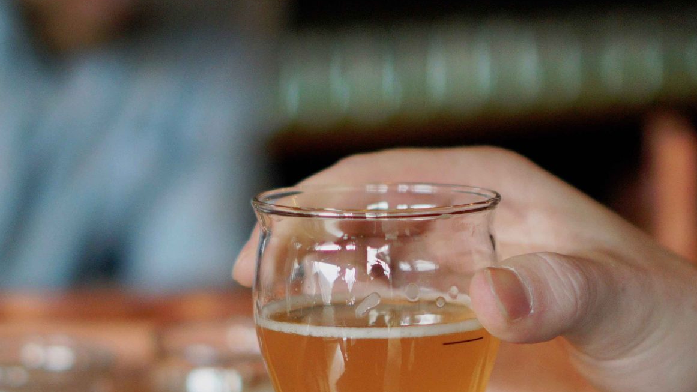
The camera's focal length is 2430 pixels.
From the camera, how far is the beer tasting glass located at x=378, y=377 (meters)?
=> Around 0.588 m.
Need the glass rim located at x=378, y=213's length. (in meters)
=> That's around 0.062 m.
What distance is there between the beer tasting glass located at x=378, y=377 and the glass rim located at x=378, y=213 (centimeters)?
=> approx 4.0 cm
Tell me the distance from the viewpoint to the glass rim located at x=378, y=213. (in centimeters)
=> Close to 58.5 cm.
